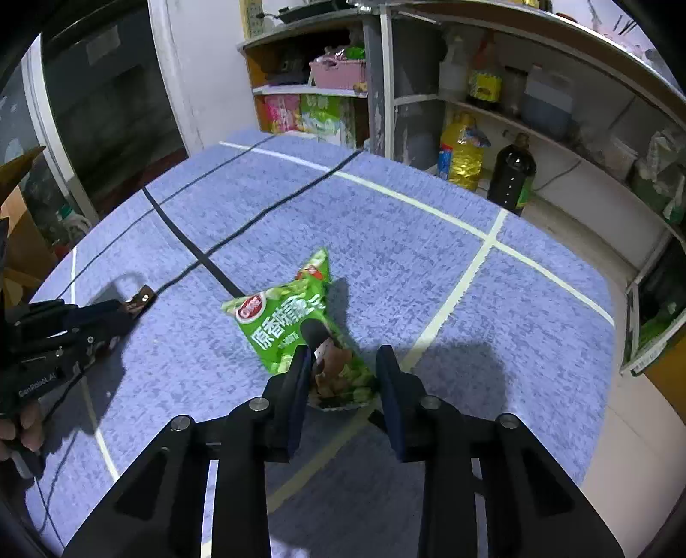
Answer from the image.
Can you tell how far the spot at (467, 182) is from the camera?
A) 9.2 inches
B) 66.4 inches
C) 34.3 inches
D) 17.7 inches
C
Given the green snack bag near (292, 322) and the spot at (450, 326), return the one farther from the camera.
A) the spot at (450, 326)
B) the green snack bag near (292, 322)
A
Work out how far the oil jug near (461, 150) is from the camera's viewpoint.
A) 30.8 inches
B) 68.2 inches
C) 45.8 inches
A
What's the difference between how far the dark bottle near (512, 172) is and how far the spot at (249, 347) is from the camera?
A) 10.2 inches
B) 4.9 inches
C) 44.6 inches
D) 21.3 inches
D
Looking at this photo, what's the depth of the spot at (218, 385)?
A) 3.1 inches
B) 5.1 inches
B
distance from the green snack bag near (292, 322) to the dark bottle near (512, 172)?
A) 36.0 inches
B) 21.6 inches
A
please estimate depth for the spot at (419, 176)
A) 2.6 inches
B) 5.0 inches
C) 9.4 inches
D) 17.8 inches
C
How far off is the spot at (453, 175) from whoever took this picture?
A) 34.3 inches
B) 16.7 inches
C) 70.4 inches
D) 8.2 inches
A
